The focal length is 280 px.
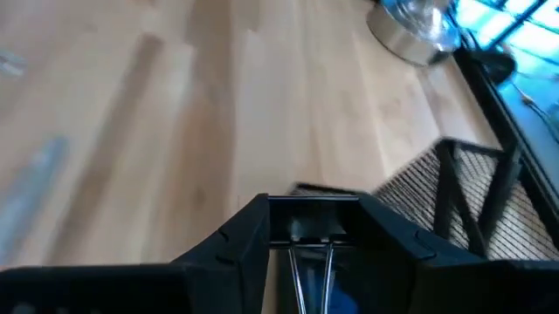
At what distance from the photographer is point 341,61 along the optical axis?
32.4 cm

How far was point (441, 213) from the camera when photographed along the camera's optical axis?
13.0cm

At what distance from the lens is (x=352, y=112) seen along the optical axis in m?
0.281

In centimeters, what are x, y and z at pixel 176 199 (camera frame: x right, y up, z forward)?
(-6.8, -2.7, 17.8)

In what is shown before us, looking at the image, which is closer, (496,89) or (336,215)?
(336,215)

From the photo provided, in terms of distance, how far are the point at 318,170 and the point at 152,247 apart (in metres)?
0.129

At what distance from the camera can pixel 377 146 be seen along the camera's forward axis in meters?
0.267

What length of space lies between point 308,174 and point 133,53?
0.566 ft

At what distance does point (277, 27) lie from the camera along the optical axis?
1.040ft

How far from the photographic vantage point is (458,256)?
60 mm

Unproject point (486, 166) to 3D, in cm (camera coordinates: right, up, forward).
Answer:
(10.5, -0.5, 14.7)

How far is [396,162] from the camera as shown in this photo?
26.4 cm

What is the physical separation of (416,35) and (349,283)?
322 mm

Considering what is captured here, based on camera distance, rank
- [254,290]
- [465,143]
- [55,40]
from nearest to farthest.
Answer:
1. [254,290]
2. [465,143]
3. [55,40]

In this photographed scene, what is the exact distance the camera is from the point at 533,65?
3.048 m

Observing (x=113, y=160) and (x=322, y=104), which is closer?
(x=113, y=160)

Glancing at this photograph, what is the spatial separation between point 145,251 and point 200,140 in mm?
83
